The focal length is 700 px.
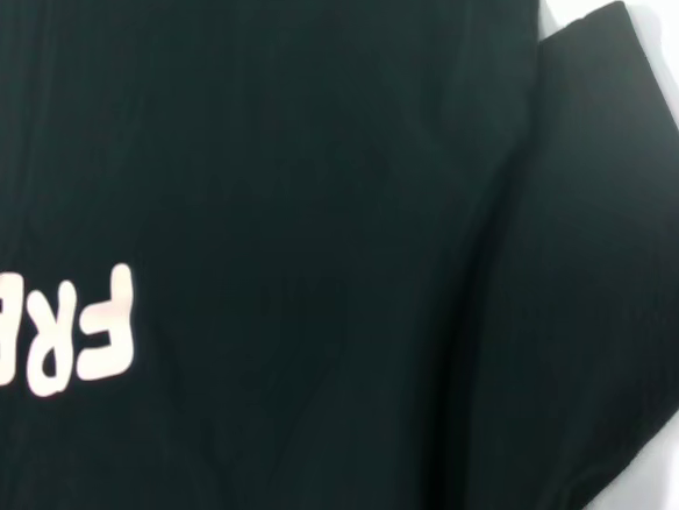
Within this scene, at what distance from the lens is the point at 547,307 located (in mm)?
201

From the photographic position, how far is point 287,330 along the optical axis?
0.252 m

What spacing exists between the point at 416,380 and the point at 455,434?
0.020m

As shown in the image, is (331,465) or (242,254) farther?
(242,254)

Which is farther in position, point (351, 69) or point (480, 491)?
point (351, 69)

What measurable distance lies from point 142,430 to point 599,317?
0.179 meters

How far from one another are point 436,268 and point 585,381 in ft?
0.185

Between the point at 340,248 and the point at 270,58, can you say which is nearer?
the point at 340,248

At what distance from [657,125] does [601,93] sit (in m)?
0.019

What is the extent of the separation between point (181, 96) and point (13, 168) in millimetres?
121

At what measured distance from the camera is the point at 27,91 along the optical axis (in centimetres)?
38.8

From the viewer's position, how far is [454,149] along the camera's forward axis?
9.05 inches

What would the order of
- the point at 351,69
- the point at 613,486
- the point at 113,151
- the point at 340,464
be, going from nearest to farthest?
the point at 613,486, the point at 340,464, the point at 351,69, the point at 113,151

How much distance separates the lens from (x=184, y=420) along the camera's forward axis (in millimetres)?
269

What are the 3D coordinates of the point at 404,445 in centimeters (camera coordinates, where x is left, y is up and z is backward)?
(-2.0, -5.8, -21.5)

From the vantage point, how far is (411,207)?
0.768 feet

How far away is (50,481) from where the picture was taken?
301mm

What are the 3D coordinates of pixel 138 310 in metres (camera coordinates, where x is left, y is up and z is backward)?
(0.084, -0.023, -0.297)

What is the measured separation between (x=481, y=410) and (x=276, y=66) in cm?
16.1

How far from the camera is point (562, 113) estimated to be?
0.213 m

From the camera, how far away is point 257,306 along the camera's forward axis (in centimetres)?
26.2

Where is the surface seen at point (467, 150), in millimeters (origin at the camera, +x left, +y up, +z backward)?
(-41, 34, -227)

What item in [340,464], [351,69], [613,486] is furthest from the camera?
[351,69]
